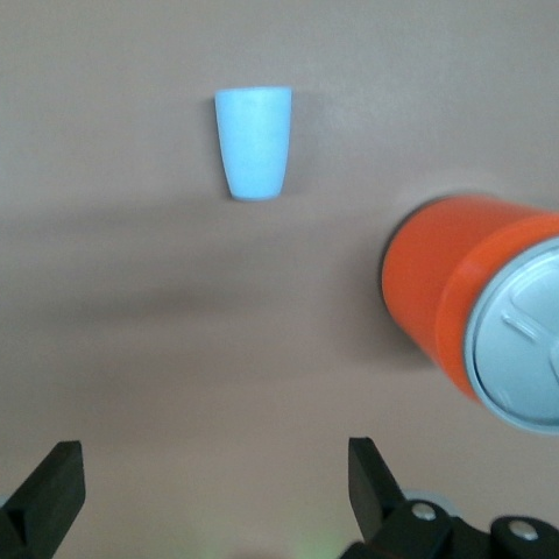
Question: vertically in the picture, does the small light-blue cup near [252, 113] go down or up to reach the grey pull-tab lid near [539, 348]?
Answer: down

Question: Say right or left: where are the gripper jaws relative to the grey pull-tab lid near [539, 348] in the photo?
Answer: left

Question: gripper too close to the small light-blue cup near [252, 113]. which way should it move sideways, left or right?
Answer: left

